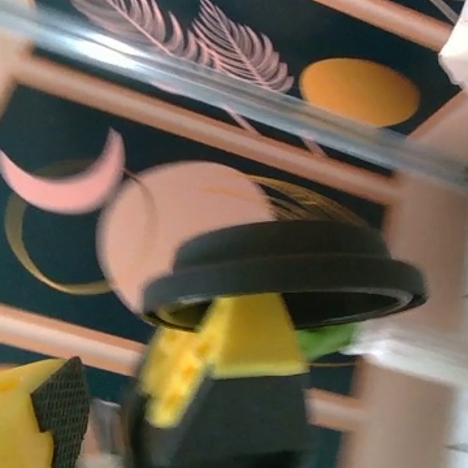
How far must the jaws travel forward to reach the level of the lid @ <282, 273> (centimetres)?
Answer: Approximately 3.9 cm.
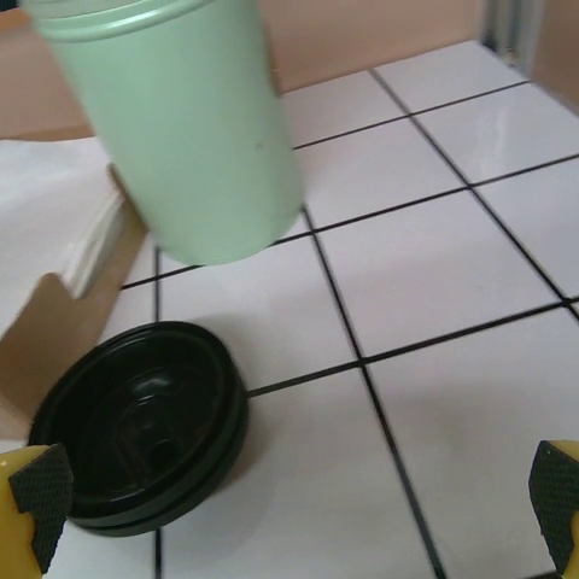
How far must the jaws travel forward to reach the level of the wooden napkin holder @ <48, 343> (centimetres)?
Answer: Approximately 12.2 cm.
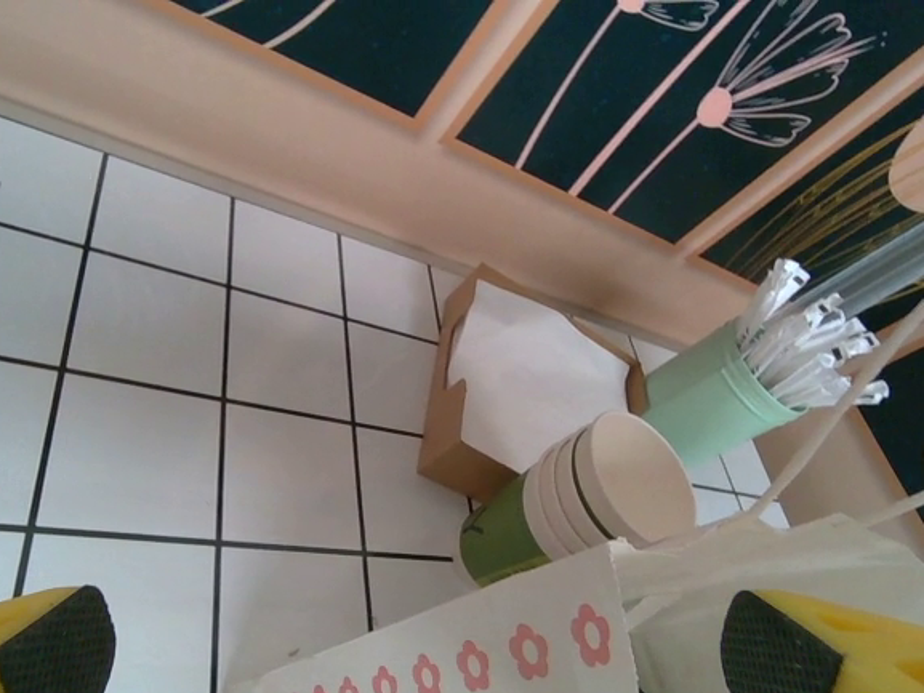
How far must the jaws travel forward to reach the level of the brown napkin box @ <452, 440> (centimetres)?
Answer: Approximately 32.9 cm.
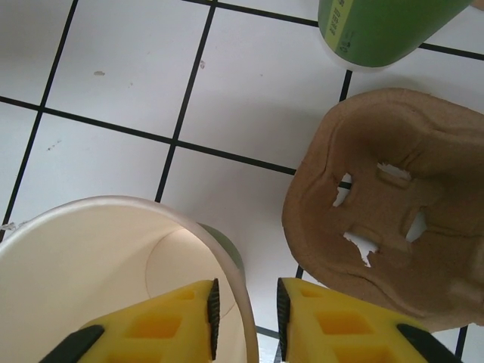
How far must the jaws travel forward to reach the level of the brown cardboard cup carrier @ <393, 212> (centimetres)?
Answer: Approximately 8.5 cm.
